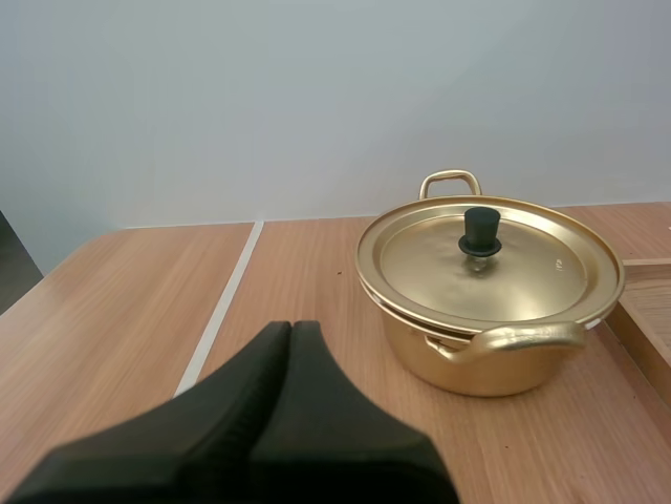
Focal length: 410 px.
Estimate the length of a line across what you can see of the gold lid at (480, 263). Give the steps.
Real size: about 17.0 cm
Endpoints: (377, 218), (602, 317)
Size in pixels = sqrt((602 - 377)^2 + (317 - 218)^2) = 246 px
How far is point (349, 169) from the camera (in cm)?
46.7
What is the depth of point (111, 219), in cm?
52.1
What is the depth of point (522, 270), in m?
0.26
